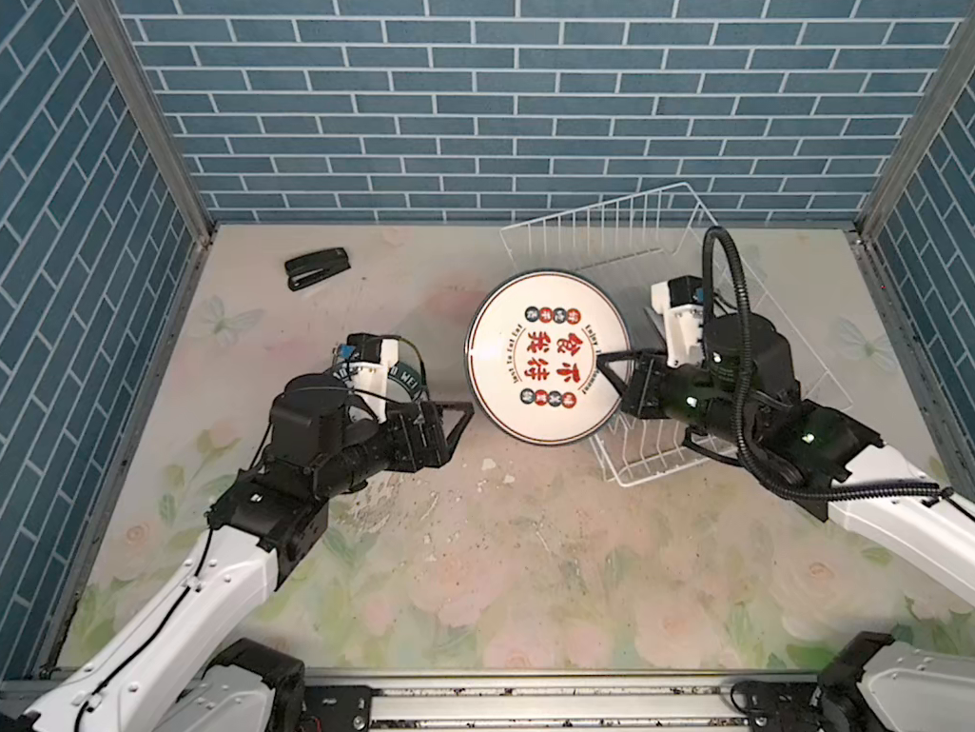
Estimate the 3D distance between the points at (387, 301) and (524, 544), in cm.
44.5
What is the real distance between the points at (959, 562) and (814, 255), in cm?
80.7
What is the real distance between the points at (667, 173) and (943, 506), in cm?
77.3
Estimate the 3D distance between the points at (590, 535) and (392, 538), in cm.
25.1
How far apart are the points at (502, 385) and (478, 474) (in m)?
0.191
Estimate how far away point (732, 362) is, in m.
0.594
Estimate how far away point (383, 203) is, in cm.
124.2
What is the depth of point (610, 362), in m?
0.769
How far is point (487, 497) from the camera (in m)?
0.921
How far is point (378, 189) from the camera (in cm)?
121.7
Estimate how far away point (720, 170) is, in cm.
118.5
